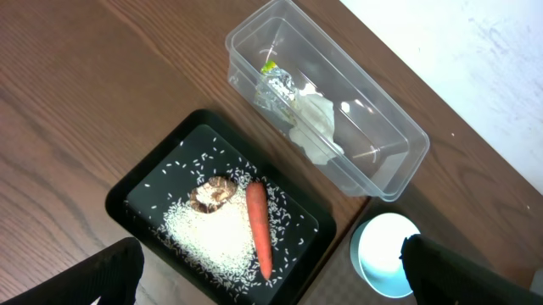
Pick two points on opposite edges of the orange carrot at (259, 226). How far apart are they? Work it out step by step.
Real size ≈ 13.4 cm
Opposite edges: (254, 183), (267, 278)
Size in the image = √((267 - 254)² + (278 - 183)²) = 96 px
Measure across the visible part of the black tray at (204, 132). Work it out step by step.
Real size ≈ 29.1 cm
Opposite edges: (150, 153), (305, 287)
Size in the image = √((305 - 150)² + (287 - 153)²) = 205 px
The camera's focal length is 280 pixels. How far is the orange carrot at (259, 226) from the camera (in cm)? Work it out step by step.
Distance = focal length × real size / size in the image = 280 × 13.4 / 96 = 39.1 cm
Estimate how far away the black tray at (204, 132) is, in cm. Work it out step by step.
Distance = focal length × real size / size in the image = 280 × 29.1 / 205 = 39.7 cm
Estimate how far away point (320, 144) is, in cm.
38.7
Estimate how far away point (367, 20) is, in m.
0.555
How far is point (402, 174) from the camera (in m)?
0.395
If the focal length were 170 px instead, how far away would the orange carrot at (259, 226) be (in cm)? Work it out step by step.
Distance = focal length × real size / size in the image = 170 × 13.4 / 96 = 23.7 cm
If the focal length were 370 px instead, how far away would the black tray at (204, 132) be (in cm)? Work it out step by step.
Distance = focal length × real size / size in the image = 370 × 29.1 / 205 = 52.5 cm
